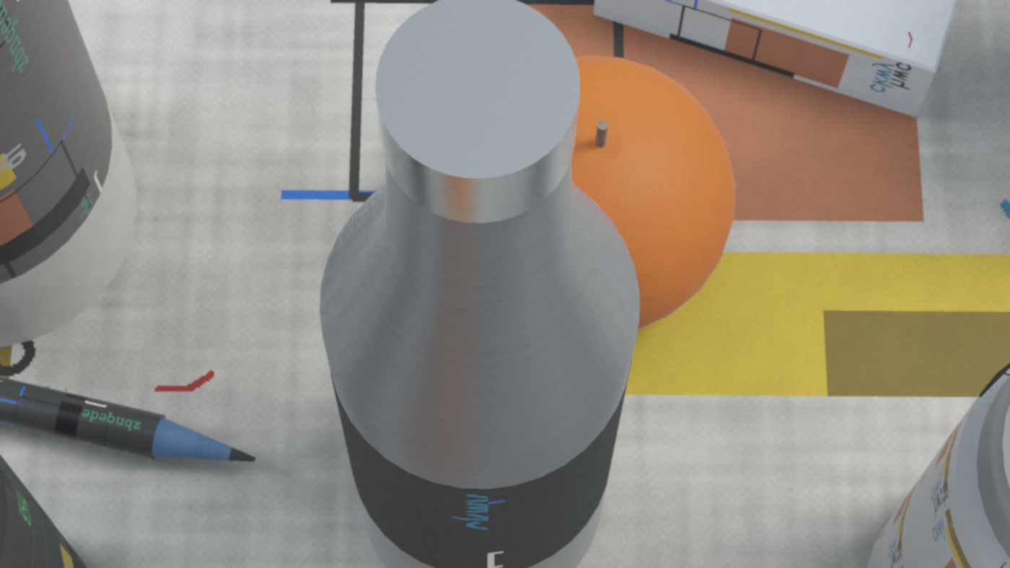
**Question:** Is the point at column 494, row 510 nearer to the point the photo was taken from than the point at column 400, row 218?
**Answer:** no

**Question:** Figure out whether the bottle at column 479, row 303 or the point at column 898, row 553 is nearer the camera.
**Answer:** the bottle at column 479, row 303

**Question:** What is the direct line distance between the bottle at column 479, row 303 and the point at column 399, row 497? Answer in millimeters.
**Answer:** 93mm

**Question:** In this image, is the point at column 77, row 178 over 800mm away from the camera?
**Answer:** no

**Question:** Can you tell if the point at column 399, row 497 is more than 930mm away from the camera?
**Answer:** no

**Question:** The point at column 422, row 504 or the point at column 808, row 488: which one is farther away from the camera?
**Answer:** the point at column 808, row 488

